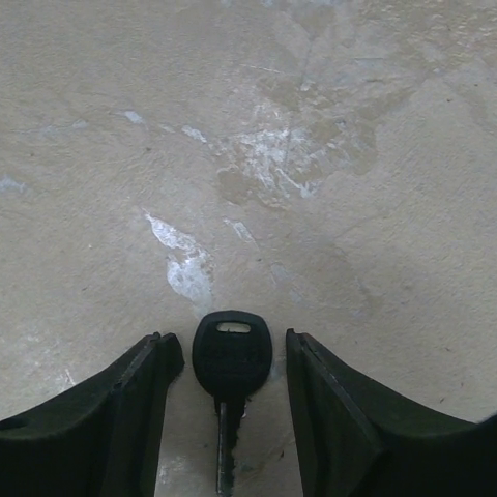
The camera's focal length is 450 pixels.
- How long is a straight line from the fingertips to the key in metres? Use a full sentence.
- The distance from the fingertips to the key is 0.002 meters.
